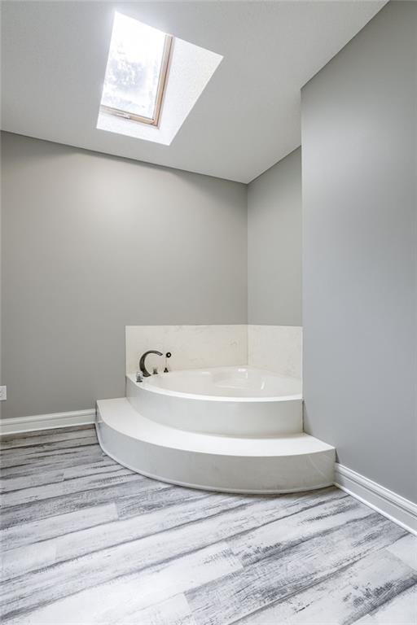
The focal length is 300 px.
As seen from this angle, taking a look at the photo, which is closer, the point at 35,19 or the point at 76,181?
the point at 35,19

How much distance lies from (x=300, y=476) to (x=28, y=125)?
325 cm

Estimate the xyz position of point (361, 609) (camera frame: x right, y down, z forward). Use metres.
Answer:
(0.51, 1.00, 1.00)

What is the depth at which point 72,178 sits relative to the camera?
274 cm

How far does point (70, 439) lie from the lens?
2.40 meters

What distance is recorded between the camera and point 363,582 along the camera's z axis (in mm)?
1104

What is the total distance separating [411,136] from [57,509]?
251cm

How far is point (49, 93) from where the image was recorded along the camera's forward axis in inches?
82.6

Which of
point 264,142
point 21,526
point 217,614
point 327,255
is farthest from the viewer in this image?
point 264,142

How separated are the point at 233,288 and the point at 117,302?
51.2 inches

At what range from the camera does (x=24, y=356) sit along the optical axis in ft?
8.36

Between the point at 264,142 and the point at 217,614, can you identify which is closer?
the point at 217,614

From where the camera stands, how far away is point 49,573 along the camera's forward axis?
3.77 ft

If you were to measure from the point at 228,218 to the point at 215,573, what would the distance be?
310 centimetres

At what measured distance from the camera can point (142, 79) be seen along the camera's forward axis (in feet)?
8.11

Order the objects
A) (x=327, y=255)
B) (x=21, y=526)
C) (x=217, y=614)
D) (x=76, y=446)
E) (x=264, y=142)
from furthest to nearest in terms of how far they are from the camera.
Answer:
(x=264, y=142) → (x=76, y=446) → (x=327, y=255) → (x=21, y=526) → (x=217, y=614)

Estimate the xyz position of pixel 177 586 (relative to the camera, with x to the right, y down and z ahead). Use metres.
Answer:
(-0.11, 1.00, 1.09)

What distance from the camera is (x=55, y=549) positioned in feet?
4.15

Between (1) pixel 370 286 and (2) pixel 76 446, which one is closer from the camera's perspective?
(1) pixel 370 286

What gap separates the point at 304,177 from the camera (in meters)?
2.04

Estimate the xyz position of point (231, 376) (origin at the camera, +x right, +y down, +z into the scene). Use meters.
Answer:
(0.24, 0.66, 3.10)

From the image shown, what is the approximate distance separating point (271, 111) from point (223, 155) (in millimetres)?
714

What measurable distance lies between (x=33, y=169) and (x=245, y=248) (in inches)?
87.3
